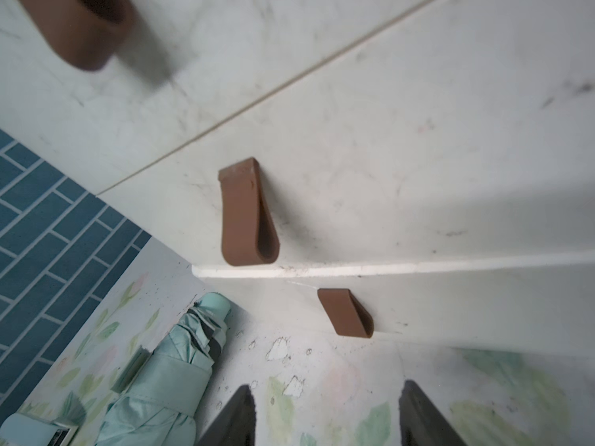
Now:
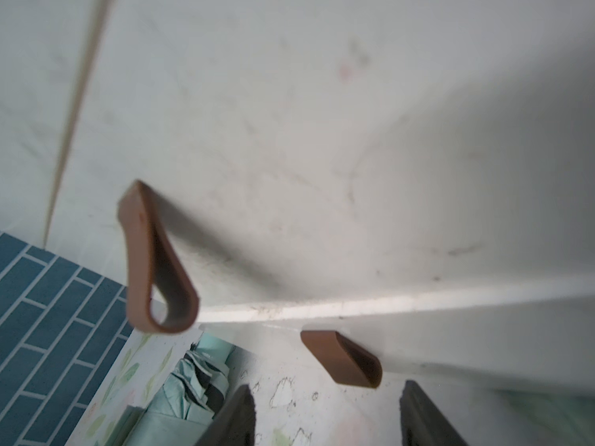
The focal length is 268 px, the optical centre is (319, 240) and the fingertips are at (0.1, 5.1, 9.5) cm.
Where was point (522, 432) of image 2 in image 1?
[468, 375]
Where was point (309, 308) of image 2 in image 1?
[333, 269]
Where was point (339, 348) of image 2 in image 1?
[349, 304]
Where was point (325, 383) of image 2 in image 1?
[319, 341]
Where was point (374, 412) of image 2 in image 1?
[360, 363]
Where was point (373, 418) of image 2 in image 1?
[358, 368]
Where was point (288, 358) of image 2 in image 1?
[288, 319]
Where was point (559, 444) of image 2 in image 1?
[492, 382]
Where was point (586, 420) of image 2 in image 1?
[510, 367]
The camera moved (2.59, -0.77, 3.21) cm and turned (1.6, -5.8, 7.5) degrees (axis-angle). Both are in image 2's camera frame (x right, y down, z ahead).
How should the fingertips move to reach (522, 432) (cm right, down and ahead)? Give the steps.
In image 1: (468, 375)
Lens distortion: small
Corrected for the turn = (468, 375) rotated by (-1.6, 5.8, -7.5) degrees = (527, 370)
Shift in y = 370 - 432 = -62 px
Pixels from centre = 370 - 240 = 130 px
Depth = (focal length · move down - pixels from centre · move ahead) / shift = (268 · (-0.77) - 130 · 3.21) / (-62) = (-206.36 - 417.3) / (-62) = -623.66 / (-62) = 10.1 cm
Right of the camera ≈ 7.7 cm
Down from the camera ≈ 6.8 cm
From the fingertips = (right, down, depth) - fingertips = (7.7, 6.8, 10.1) - (0.1, 5.1, 9.5) = (7.6, 1.7, 0.6) cm
Between the fingers? no
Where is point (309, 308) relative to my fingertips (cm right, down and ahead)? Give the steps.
In image 1: (333, 269)
Lens distortion: small
Corrected for the turn = (333, 269) rotated by (-1.6, 5.8, -7.5) degrees = (365, 273)
Shift in x = 365 - 309 = 56 px
Pixels from centre = 365 - 319 = 46 px
Depth = (focal length · move right - pixels from centre · move ahead) / shift = (268 · 2.59 - 46 · 3.21) / 56 = (694.12 - 147.66) / 56 = 546.46 / 56 = 9.8 cm
Right of the camera ≈ -0.3 cm
Down from the camera ≈ 2.3 cm
From the fingertips = (right, down, depth) - fingertips = (-0.3, 2.3, 9.8) - (0.1, 5.1, 9.5) = (-0.4, -2.8, 0.3) cm
Between the fingers? no
